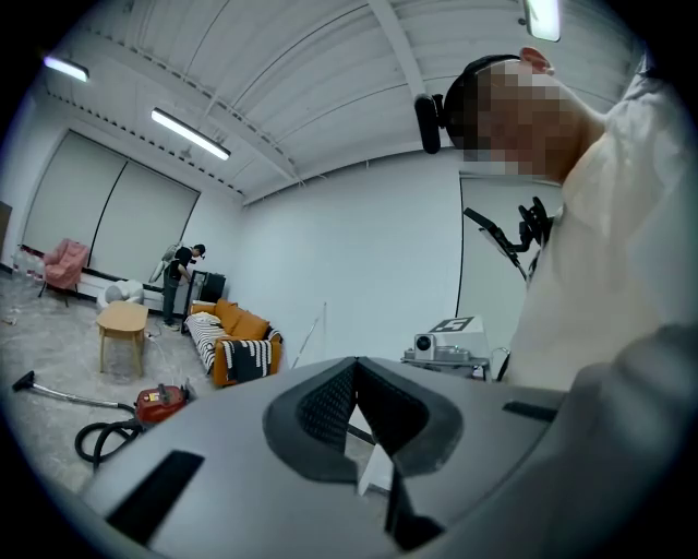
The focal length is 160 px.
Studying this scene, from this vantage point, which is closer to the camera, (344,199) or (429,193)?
(429,193)

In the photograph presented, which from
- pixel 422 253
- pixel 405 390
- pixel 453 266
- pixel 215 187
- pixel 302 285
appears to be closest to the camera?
pixel 405 390

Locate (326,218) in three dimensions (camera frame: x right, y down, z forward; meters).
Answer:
(-0.296, -0.697, 1.848)

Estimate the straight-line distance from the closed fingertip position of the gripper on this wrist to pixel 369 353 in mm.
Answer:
1287

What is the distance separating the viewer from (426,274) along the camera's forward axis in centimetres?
119.0

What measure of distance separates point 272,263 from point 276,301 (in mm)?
582

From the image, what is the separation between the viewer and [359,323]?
4.484 ft

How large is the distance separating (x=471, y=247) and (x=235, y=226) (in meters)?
4.20

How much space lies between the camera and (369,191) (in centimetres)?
164.0

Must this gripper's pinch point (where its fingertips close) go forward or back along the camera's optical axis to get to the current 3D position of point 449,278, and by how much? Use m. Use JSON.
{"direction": "forward", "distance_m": 0.991}

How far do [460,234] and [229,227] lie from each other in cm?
408.7

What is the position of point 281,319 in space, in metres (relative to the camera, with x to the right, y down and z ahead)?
(-0.826, 0.481, 1.831)

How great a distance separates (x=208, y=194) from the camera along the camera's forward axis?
8.503ft

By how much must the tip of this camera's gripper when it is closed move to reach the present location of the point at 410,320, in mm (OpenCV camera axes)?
(429, 259, 1065)

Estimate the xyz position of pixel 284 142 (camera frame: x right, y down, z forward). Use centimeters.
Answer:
(-88.9, -178.5, 170.9)

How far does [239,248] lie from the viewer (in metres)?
2.94

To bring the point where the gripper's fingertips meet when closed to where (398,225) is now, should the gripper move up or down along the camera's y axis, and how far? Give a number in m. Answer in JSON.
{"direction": "up", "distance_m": 0.524}

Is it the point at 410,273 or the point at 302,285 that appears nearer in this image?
the point at 410,273

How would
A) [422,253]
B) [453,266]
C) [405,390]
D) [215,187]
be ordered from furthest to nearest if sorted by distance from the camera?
[215,187] > [422,253] > [453,266] > [405,390]

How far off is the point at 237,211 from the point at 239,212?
0.184 ft

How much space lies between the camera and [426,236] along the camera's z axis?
125.1cm

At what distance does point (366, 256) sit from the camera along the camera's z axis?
4.850 feet

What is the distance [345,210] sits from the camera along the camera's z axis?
5.712 feet

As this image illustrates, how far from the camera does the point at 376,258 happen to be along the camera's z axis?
1427 millimetres

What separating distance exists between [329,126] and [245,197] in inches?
111.20

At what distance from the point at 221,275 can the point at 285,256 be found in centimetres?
163.4

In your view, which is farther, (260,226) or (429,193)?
(260,226)
